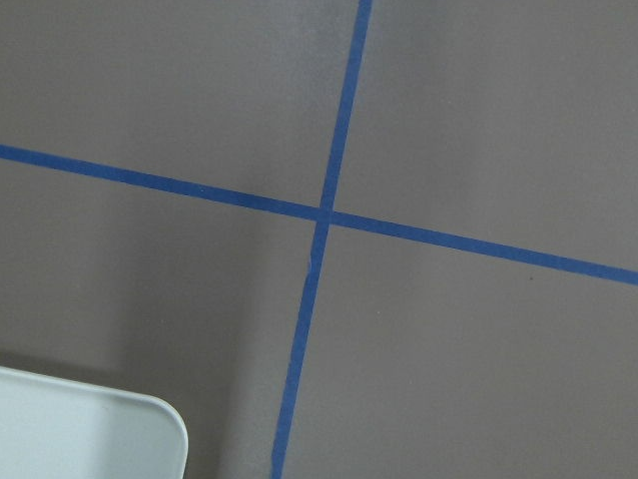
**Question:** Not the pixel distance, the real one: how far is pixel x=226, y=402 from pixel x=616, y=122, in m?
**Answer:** Looks like 0.368 m.

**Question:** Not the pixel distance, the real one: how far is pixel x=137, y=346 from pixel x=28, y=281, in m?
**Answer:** Looks like 0.093 m.

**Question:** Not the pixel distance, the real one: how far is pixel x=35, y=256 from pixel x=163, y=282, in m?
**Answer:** Looks like 0.095 m.

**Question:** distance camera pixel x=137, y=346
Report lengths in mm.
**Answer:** That's 337 mm.

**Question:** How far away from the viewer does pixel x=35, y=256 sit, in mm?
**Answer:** The camera is 337 mm from pixel x=35, y=256.

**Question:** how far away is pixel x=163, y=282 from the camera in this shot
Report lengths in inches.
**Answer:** It's 13.4 in away.

